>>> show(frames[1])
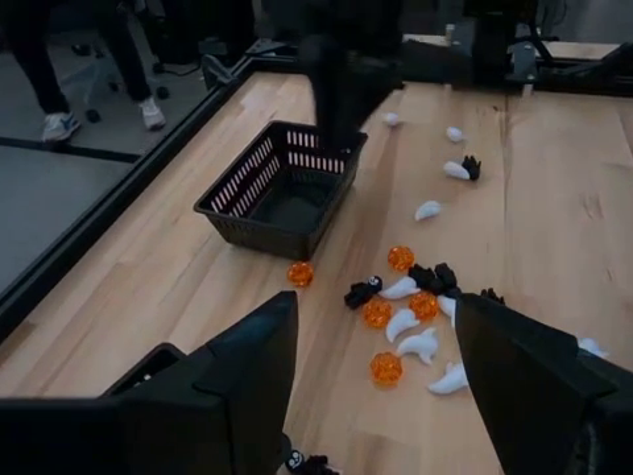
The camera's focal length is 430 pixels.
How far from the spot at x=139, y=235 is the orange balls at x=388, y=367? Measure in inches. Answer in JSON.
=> {"value_in": 11.2}
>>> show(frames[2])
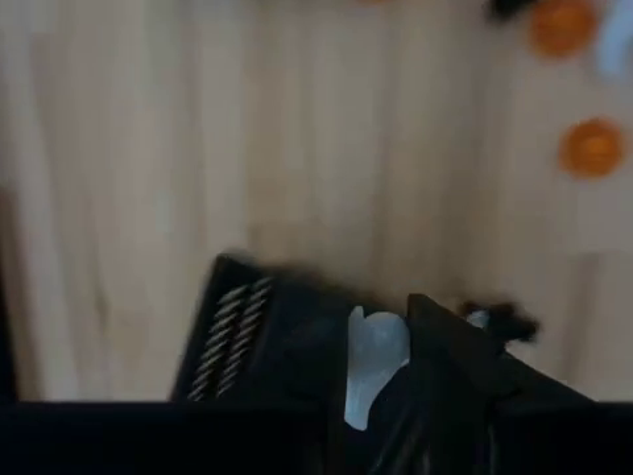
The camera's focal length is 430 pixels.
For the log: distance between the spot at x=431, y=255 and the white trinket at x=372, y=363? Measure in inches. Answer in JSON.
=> {"value_in": 3.9}
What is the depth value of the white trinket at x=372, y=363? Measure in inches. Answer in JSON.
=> {"value_in": 4.0}
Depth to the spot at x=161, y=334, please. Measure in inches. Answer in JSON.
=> {"value_in": 9.3}
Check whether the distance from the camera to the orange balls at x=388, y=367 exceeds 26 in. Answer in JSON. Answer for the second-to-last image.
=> {"value": false}
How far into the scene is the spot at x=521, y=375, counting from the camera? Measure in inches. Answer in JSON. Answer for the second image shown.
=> {"value_in": 2.5}
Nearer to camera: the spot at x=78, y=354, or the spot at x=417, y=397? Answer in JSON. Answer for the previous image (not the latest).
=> {"value": "spot at x=417, y=397"}
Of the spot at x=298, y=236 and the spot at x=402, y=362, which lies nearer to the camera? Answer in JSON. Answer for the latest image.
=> {"value": "spot at x=402, y=362"}
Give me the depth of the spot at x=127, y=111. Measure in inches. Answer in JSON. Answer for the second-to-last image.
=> {"value_in": 97.5}
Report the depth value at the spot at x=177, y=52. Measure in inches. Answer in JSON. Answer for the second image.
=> {"value_in": 8.1}
